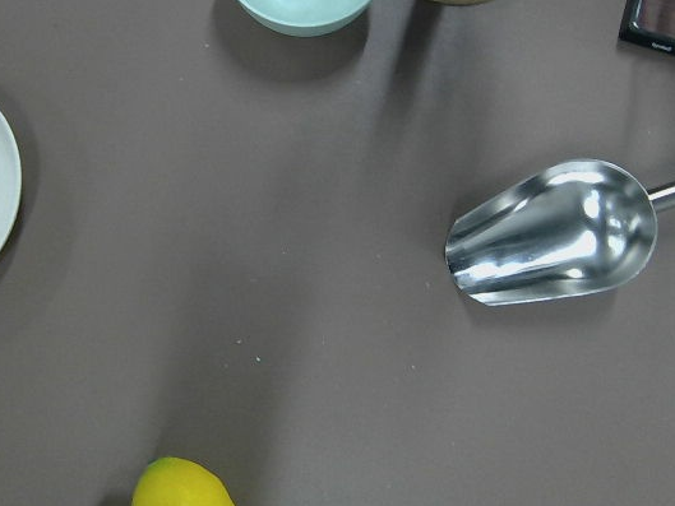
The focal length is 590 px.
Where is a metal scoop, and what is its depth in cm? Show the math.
Position in the image: (571, 231)
Edges: (575, 161), (592, 292)
Apparent span = sqrt((592 - 575)**2 + (292 - 161)**2) = 132 px
True span ~ 9.8 cm
Depth = focal length * true span / apparent span = 590 * 9.8 / 132 = 43.8 cm
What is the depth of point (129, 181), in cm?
47.8
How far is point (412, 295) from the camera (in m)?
0.457
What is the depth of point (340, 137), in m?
0.484
